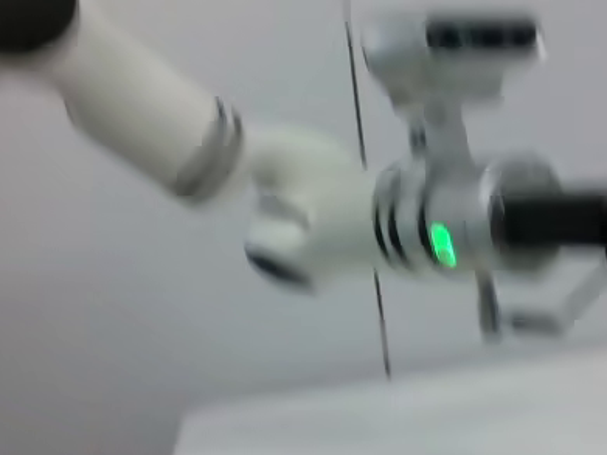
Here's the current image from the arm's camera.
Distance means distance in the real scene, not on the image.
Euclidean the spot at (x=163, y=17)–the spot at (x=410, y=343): 15 in
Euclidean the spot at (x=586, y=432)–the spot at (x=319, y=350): 12 in
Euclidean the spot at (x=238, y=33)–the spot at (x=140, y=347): 12 in
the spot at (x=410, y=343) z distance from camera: 36 in
